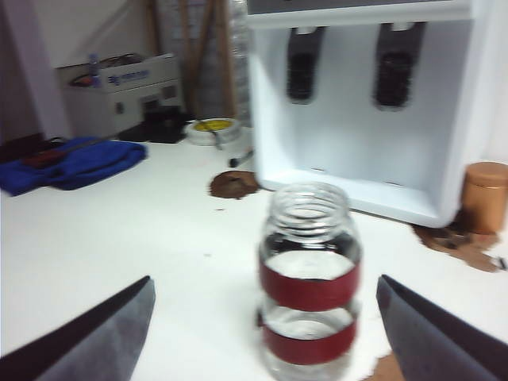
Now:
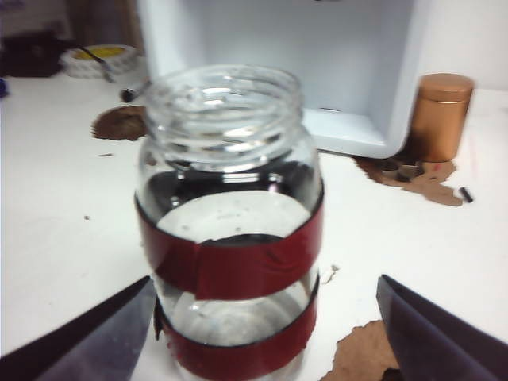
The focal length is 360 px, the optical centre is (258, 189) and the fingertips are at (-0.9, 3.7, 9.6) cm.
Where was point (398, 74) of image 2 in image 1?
[446, 164]
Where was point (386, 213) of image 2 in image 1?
[431, 272]
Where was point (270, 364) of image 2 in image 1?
[323, 357]
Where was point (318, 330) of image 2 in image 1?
[361, 346]
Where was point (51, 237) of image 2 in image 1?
[185, 266]
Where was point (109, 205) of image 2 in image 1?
[222, 248]
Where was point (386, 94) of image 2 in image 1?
[438, 177]
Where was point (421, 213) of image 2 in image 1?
[459, 275]
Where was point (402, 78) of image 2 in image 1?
[448, 168]
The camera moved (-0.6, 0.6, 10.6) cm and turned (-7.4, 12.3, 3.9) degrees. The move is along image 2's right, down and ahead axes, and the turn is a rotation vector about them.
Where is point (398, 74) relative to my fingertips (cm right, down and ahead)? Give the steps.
Same point in image 1: (446, 164)
Lens distortion: small
With the camera's turn undone = (446, 164) rotated by (7.4, -12.3, -3.9) degrees = (355, 111)
Disparity in x = 355 - 398 = -43 px
Pixels from centre = 355 - 258 = 97 px
Depth = (focal length * move right - pixels from centre * move ahead) / disparity = (360 * (-0.6) - 97 * 10.6) / (-43) = (-216 - 1028.2) / (-43) = -1244.2 / (-43) = 28.9 cm
Right of the camera = (x - centre x) * depth / focal length = (398 - 258) * 28.9 / 360 = 11.2 cm
Down from the camera = (y - centre y) * depth / focal length = (74 - 189) * 28.9 / 360 = -9.2 cm
From the fingertips = (right, down, depth) - fingertips = (11.2, -9.2, 28.9) - (-0.9, 3.7, 9.6) = (12.1, -12.9, 19.3) cm
Between the fingers? no
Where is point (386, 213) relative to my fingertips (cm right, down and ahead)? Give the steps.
Same point in image 1: (431, 272)
Lens distortion: small
With the camera's turn undone = (431, 272) rotated by (7.4, -12.3, -3.9) degrees = (344, 211)
Disparity in x = 344 - 386 = -42 px
Pixels from centre = 344 - 258 = 86 px
Depth = (focal length * move right - pixels from centre * move ahead) / disparity = (360 * (-0.6) - 86 * 10.6) / (-42) = (-216 - 911.6) / (-42) = -1127.6 / (-42) = 26.8 cm
Right of the camera = (x - centre x) * depth / focal length = (386 - 258) * 26.8 / 360 = 9.5 cm
Down from the camera = (y - centre y) * depth / focal length = (213 - 189) * 26.8 / 360 = 1.8 cm
From the fingertips = (right, down, depth) - fingertips = (9.5, 1.8, 26.8) - (-0.9, 3.7, 9.6) = (10.4, -1.9, 17.2) cm
Between the fingers? no
